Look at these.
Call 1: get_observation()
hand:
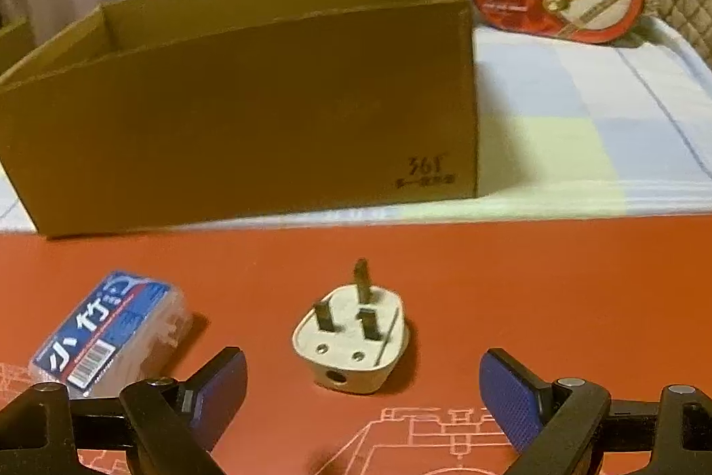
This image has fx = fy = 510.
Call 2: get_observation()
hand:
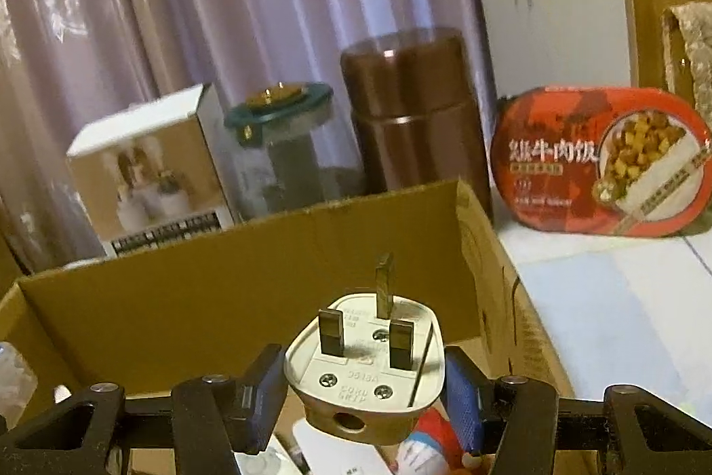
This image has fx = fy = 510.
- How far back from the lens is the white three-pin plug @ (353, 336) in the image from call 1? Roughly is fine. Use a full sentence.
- The z-distance from the camera to the white three-pin plug @ (353, 336) in the image from call 1 is 9 in.
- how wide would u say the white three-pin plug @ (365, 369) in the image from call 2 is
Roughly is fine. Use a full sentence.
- In reality, the white three-pin plug @ (365, 369) in the image from call 2 is 2 in wide.
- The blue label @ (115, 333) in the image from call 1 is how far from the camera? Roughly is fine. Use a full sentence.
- Along the camera's viewing axis, the blue label @ (115, 333) in the image from call 1 is 9 in out.
